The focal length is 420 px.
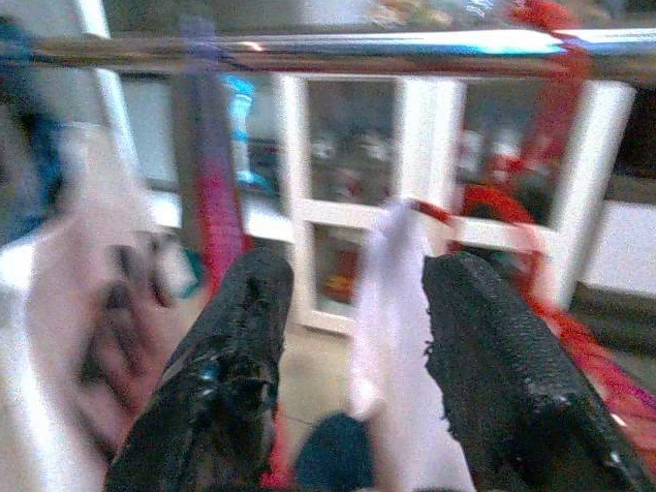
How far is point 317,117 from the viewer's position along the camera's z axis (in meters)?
0.991

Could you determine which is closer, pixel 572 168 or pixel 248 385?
pixel 248 385

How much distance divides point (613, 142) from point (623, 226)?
0.588 feet

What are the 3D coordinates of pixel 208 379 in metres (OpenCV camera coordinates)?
(-0.017, 0.019, 0.061)

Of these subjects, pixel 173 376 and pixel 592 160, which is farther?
pixel 592 160

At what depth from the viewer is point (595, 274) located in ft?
3.018

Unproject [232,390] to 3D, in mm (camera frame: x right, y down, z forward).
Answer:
(-14, 21, 62)

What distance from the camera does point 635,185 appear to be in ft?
2.728

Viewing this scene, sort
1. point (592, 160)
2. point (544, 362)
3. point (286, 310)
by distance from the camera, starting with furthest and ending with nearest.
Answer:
point (592, 160), point (286, 310), point (544, 362)

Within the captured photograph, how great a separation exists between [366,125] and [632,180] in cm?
56.1

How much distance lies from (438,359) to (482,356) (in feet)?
0.086

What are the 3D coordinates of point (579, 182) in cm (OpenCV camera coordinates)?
(51.9, -13.1, 85.9)

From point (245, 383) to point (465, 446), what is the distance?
0.043 m

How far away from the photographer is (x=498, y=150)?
89.2 centimetres

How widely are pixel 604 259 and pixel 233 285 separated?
102.7 centimetres

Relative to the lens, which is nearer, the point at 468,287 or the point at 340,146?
the point at 468,287

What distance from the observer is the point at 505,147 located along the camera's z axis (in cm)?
88.6

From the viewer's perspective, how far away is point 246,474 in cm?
6.5

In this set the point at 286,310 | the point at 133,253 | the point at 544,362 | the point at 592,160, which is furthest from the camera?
the point at 592,160

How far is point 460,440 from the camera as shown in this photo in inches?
3.17

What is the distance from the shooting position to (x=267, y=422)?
6.7cm

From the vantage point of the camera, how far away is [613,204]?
2.793 ft

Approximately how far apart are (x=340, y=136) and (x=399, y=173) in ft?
0.544
